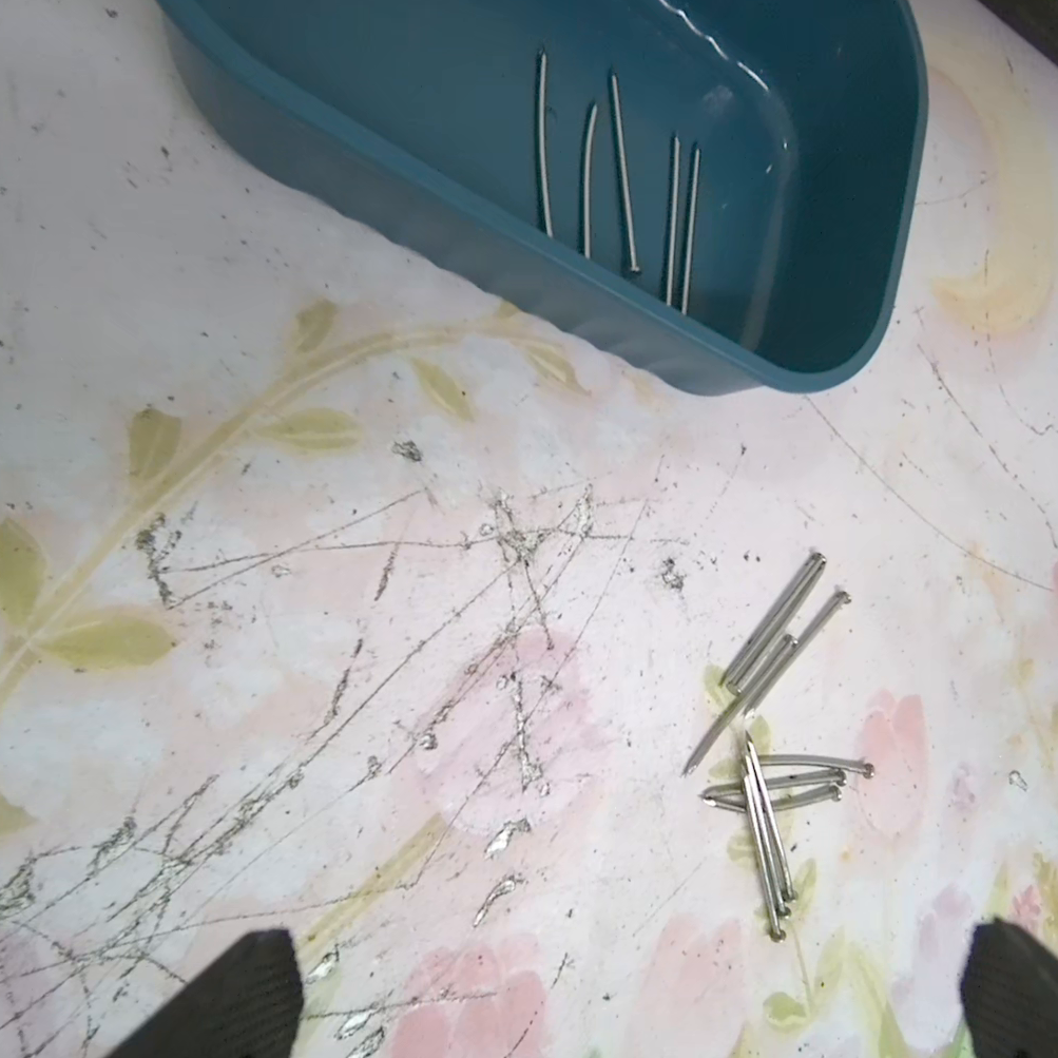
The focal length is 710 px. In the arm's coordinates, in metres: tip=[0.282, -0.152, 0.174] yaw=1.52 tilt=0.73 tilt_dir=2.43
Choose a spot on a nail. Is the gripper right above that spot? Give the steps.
Nail: pixel (803, 580)
Spot straight below the gripper: (397, 772)
Error right in the picture: about 0.174 m
Error up in the picture: about 0.064 m
Picture right, in the arm's axes = (cos(yaw), sin(yaw)) = (cos(1.52), sin(1.52)) = (0.051, 0.999)
Picture up, in the arm's axes = (-sin(yaw), cos(yaw)) = (-0.999, 0.051)
Move = error right * picture right + error up * picture up = 0.174 * (0.051, 0.999) + 0.064 * (-0.999, 0.051) = (-0.055, 0.177) m
Goal = tip + move = (0.282, -0.152) + (-0.055, 0.177) = (0.227, 0.025) m
Length of the move = sqrt((-0.055)^2 + 0.177^2) = 0.185 m
Lined up (within 0.02 m)? 0.185 >= 0.02, so no
